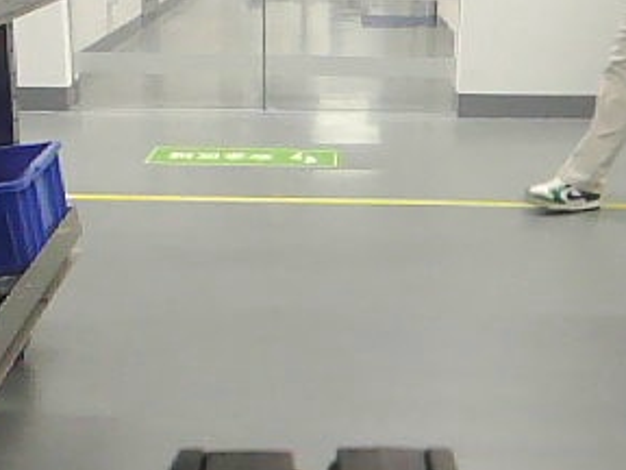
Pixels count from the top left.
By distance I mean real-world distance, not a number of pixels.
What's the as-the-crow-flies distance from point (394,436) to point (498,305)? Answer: 71.1 centimeters.
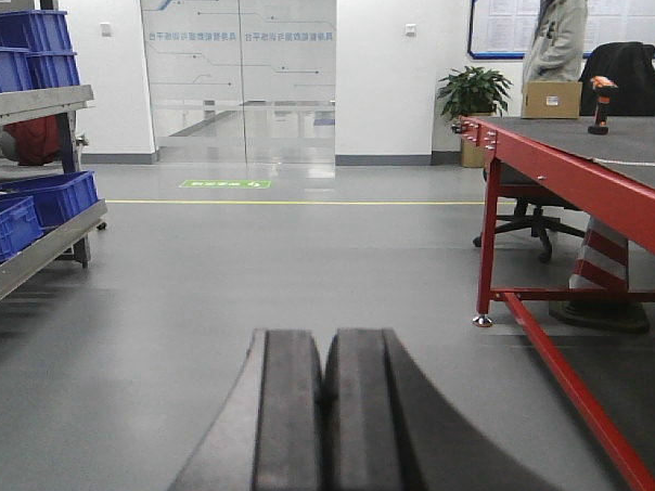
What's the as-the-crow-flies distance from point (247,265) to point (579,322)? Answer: 151.6 centimeters.
